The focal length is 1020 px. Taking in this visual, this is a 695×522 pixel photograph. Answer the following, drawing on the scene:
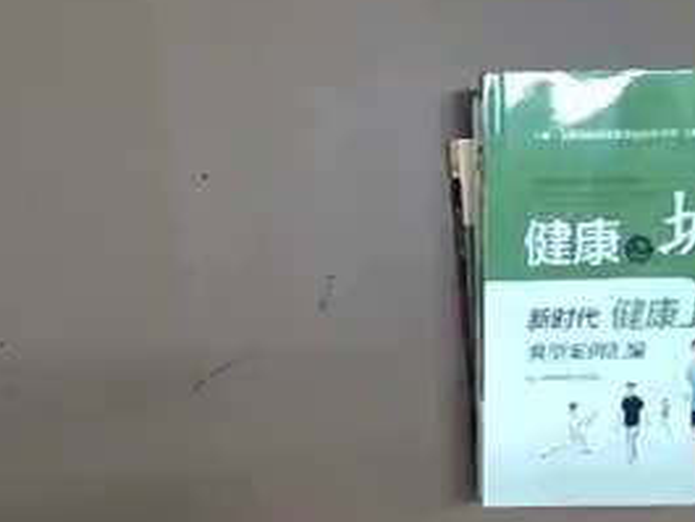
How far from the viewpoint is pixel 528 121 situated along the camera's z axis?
570 millimetres

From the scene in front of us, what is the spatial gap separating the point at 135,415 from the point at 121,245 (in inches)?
3.99

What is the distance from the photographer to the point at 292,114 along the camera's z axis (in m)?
0.595

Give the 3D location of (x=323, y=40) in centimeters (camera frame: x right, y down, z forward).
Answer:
(-1.5, -12.5, 59.5)

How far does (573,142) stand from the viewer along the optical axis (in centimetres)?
57.0

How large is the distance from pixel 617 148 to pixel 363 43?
15.4 centimetres

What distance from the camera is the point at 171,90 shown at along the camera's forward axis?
1.935 ft

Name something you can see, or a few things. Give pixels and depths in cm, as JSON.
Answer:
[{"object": "green-and-white book", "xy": [641, 289], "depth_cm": 57.1}]

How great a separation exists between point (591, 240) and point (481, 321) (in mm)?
74

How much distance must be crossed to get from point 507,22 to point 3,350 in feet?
1.146

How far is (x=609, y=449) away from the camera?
57.4 cm

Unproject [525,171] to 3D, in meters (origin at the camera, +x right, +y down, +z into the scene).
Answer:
(0.096, -0.048, 0.569)

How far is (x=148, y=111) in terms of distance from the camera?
589 millimetres

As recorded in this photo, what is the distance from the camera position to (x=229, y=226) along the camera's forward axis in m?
0.594

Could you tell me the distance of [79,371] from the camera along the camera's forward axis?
59.0 cm
